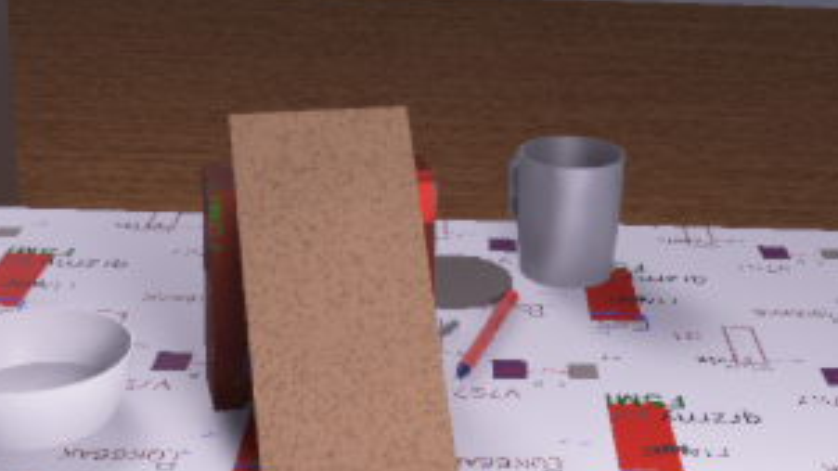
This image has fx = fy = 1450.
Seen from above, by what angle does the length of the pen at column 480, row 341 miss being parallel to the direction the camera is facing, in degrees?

18

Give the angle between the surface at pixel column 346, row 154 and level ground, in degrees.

51

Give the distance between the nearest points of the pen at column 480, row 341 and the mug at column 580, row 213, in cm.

3.6

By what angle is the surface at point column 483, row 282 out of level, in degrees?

1

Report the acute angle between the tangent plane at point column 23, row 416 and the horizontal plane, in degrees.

76

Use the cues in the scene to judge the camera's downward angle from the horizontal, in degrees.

21

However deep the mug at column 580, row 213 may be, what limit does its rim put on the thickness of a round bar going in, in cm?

7.1

